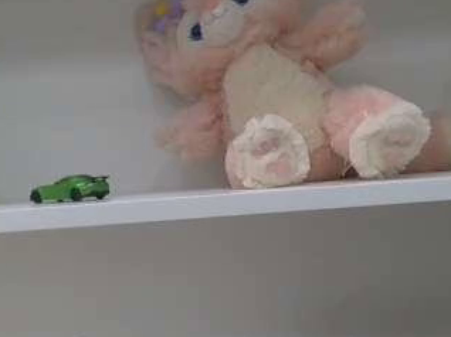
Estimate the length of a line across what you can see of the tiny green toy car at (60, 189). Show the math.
Physical size ~ 7.9 cm
Edge pixels: (31, 192), (110, 185)
Size in the image = sqrt((110 - 31)**2 + (192 - 185)**2) = 79 px
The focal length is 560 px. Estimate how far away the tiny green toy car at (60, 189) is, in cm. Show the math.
Distance from the camera = focal length * physical size / size in the image = 560 * 7.9 / 79 = 56.0 cm
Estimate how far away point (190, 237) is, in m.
0.693
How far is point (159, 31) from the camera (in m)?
0.625
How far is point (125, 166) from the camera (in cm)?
68.6
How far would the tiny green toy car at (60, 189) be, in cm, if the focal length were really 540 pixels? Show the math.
Distance from the camera = focal length * physical size / size in the image = 540 * 7.9 / 79 = 54.0 cm
